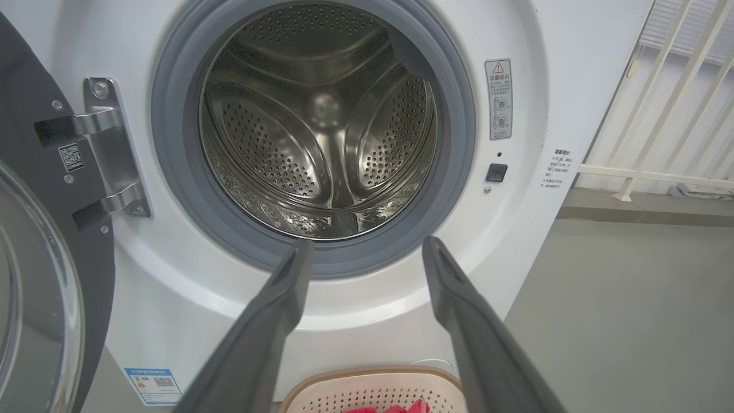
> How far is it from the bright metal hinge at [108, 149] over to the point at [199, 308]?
20.9 centimetres
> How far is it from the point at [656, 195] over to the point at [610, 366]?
128.5 centimetres
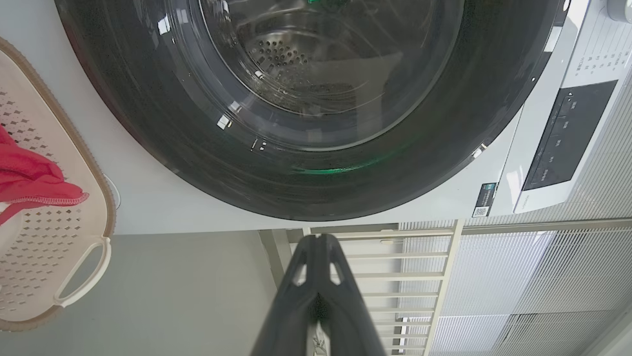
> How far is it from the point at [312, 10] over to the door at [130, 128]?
24.5 centimetres
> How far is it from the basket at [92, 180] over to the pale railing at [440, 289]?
174.0 centimetres
